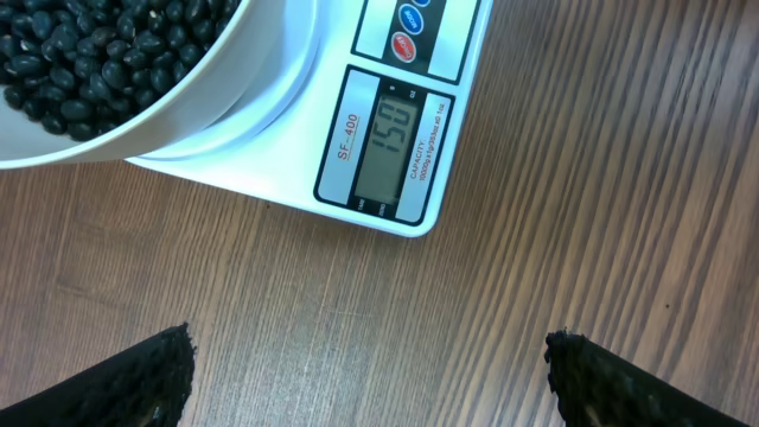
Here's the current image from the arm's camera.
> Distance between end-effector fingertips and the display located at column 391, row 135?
About 11.8 cm.
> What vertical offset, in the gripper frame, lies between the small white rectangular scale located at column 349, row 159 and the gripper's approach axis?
Up by 1.4 cm.
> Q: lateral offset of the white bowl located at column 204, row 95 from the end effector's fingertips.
Left by 5.2 cm.
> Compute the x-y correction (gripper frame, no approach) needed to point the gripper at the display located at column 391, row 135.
Right by 0.6 cm / up by 2.4 cm.
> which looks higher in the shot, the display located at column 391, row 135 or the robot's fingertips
The display located at column 391, row 135.
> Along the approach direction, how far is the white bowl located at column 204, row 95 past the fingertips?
About 4.8 cm.
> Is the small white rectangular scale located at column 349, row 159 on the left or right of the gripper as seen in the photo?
Left.
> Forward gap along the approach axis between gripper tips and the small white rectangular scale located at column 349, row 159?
About 10.9 cm.
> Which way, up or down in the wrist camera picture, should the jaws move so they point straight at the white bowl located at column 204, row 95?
Up.
